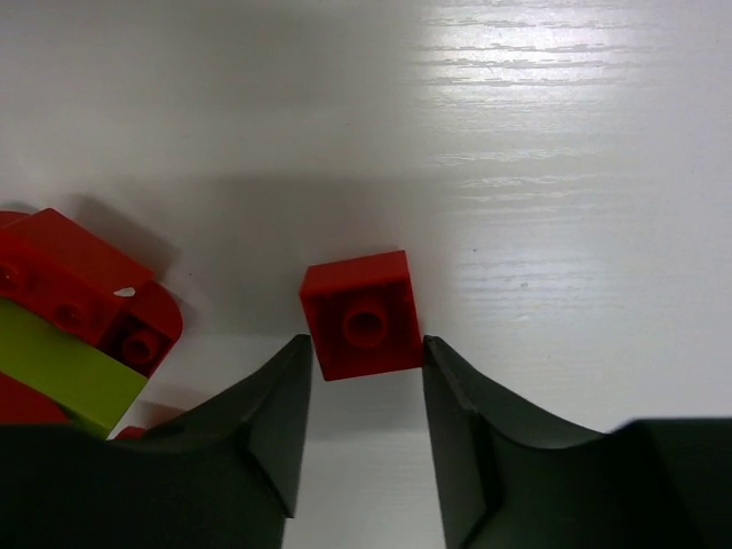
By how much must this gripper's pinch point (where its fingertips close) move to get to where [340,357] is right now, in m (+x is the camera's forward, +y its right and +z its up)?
(-0.009, -0.008, -0.002)

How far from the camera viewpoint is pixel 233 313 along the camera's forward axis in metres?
0.153

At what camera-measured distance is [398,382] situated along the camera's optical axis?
0.539 feet

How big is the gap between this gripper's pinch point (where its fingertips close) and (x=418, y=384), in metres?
0.030

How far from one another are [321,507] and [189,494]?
159mm

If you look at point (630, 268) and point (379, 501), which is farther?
point (379, 501)

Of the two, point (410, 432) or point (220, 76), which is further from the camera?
point (410, 432)

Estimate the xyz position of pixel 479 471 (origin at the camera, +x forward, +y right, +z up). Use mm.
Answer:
(73, 17, -31)

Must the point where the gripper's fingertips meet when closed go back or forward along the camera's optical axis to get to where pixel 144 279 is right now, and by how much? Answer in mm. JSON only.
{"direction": "back", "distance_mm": 26}

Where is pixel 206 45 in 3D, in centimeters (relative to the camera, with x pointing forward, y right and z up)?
(11.8, -4.5, 6.2)

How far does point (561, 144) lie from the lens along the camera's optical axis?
129 millimetres

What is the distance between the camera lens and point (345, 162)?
0.131 metres

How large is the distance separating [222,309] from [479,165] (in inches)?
3.74

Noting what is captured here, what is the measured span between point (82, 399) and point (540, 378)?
142mm

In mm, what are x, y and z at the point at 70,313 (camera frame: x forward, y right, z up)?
(112, -76, -8)

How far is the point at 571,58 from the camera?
119 millimetres

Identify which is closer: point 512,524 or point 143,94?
point 512,524

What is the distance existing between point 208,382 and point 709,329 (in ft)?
0.587

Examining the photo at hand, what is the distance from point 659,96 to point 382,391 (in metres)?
0.127

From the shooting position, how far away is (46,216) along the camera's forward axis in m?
0.115

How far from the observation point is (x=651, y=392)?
0.545 ft

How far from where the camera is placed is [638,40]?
11.7cm

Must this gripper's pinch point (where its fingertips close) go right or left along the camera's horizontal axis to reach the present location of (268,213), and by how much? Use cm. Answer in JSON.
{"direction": "left", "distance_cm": 3.0}

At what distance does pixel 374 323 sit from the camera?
136 millimetres

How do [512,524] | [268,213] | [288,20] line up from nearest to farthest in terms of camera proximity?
[512,524] → [288,20] → [268,213]

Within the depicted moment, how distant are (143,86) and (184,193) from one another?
3.1 cm

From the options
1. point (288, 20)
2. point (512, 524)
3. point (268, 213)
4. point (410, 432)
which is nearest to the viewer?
point (512, 524)
